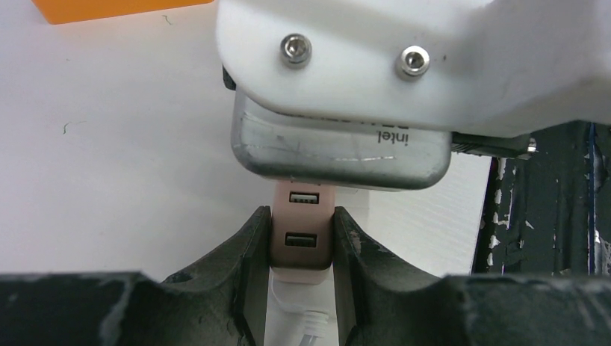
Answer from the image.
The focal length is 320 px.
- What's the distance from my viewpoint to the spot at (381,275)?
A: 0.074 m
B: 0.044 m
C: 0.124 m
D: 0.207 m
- A
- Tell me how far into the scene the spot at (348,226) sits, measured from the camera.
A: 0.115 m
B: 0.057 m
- A
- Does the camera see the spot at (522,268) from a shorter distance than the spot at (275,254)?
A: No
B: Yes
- A
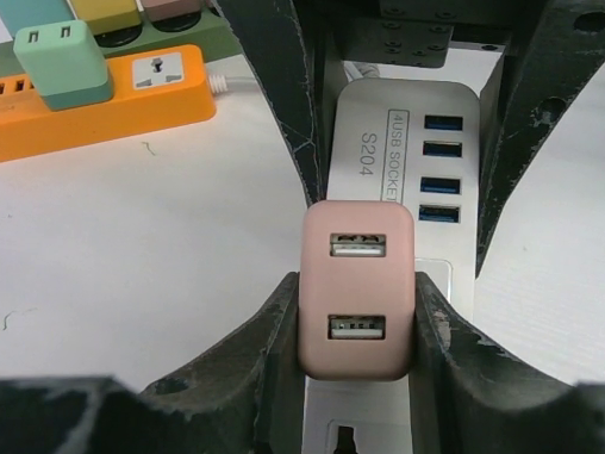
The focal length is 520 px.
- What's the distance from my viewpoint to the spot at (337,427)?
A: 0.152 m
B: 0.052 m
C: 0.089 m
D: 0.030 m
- A
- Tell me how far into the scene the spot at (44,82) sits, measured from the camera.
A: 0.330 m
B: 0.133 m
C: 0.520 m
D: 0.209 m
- A
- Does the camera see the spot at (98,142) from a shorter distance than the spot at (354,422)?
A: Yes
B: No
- B
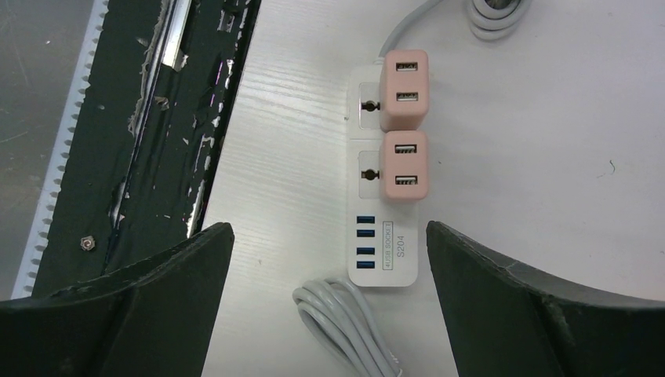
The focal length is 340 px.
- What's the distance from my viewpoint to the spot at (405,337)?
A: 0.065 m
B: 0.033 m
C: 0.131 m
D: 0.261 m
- D
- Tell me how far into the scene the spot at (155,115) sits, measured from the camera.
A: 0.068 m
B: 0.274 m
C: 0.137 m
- B
